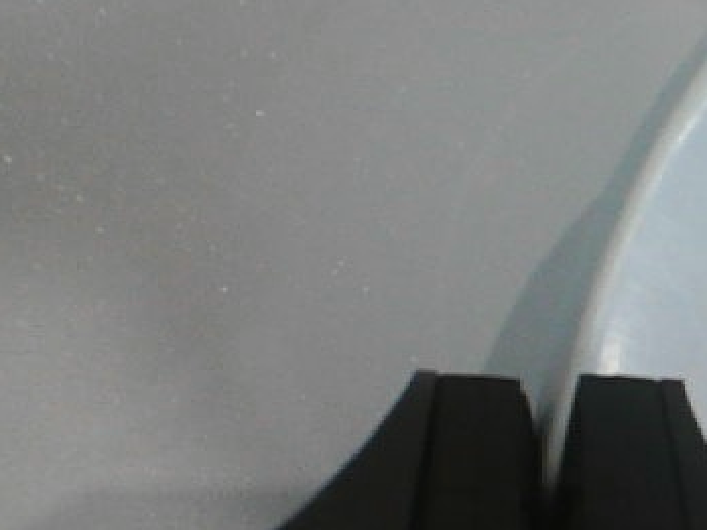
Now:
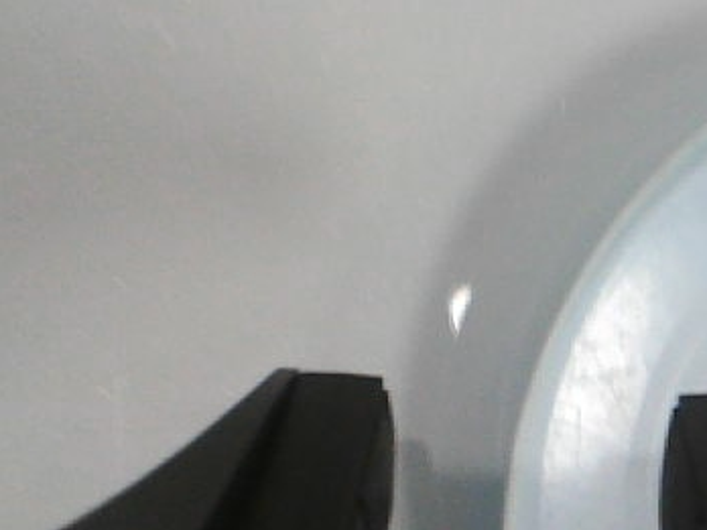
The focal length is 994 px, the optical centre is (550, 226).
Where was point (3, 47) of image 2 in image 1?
out of view
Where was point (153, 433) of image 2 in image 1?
out of view
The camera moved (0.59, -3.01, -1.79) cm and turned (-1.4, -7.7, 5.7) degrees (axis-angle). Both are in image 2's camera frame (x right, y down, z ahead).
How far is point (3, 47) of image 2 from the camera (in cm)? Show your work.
Match in image 1: out of view, so can't triangulate
Estimated depth ≈ 16.4 cm
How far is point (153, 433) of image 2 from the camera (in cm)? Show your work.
Match in image 1: out of view, so can't triangulate
Estimated depth ≈ 18.3 cm
